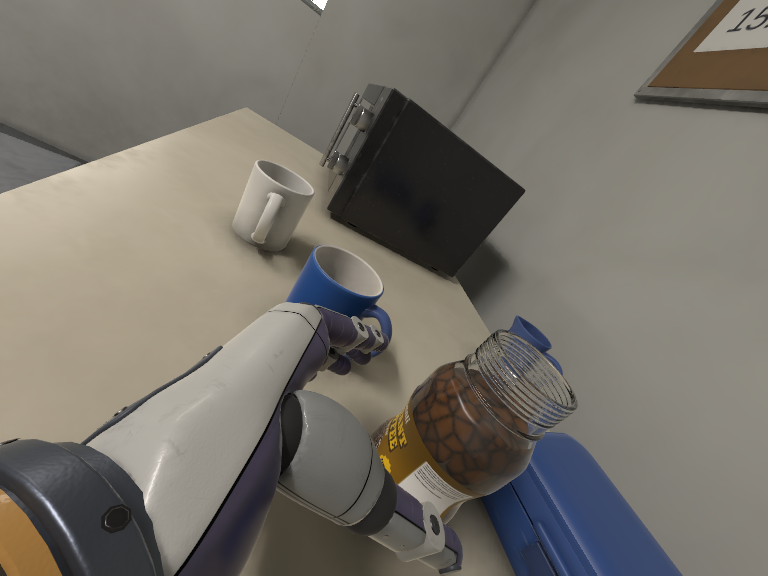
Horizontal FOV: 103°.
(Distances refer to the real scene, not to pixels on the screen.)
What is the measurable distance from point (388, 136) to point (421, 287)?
0.299 metres

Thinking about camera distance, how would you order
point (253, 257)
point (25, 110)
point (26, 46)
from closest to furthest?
1. point (253, 257)
2. point (26, 46)
3. point (25, 110)

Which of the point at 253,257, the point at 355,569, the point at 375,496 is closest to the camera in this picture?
the point at 375,496

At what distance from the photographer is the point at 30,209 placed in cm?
26.6

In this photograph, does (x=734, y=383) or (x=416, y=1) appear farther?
(x=416, y=1)

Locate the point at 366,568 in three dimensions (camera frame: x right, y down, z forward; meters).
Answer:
(-0.011, 0.184, 0.202)

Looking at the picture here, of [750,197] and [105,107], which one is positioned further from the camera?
[105,107]

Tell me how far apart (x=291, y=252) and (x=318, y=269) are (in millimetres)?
208

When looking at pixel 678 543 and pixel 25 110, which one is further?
pixel 25 110

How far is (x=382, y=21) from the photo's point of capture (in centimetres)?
140.4

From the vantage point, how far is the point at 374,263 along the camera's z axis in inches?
23.72

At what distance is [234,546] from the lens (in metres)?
0.064

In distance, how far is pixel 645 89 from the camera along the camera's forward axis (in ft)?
2.422

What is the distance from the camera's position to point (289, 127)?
1590mm

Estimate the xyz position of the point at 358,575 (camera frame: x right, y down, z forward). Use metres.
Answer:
(-0.016, 0.184, 0.197)

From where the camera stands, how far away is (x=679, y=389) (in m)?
0.490

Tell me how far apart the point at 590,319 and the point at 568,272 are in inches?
5.35

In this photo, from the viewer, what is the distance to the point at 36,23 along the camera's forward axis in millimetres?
1262

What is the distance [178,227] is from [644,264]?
790 mm

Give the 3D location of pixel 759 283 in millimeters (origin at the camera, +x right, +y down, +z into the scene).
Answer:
(562, -7, 461)

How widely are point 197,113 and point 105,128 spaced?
44.3 cm

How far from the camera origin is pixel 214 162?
0.545 meters

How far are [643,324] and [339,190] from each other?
0.628 meters
